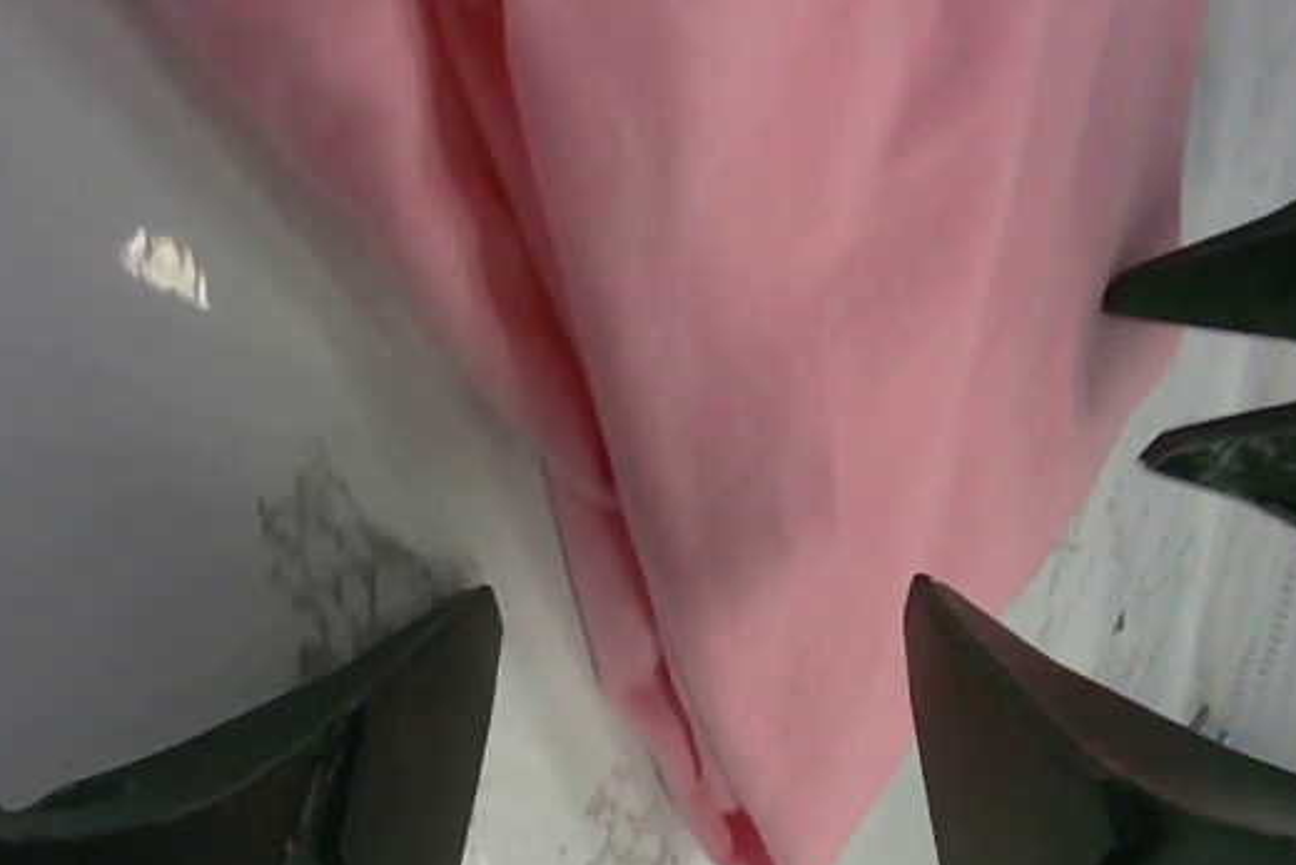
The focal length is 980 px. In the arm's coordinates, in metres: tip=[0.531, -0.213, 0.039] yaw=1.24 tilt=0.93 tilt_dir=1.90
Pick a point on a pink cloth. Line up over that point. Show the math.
Pink cloth: pixel (766, 178)
Going straight down, the gripper lands at: (680, 595)
Gap right in the image ≈ 0.013 m
Gap up in the image ≈ 0.061 m
Image right, in the arm's axes = (cos(yaw), sin(yaw)) = (cos(1.24), sin(1.24)) = (0.325, 0.946)
Image up, in the arm's axes = (-sin(yaw), cos(yaw)) = (-0.946, 0.325)
Move = gap right × image right + gap up × image up = 0.013 × (0.325, 0.946) + 0.061 × (-0.946, 0.325) = (-0.053, 0.032) m
New position = tip + move = (0.531, -0.213) + (-0.053, 0.032) = (0.478, -0.181) m
Length of the move = √((-0.053)² + 0.032²) = 0.062 m
Already lined up (within 0.02 m)? 0.062 ≥ 0.02, so no
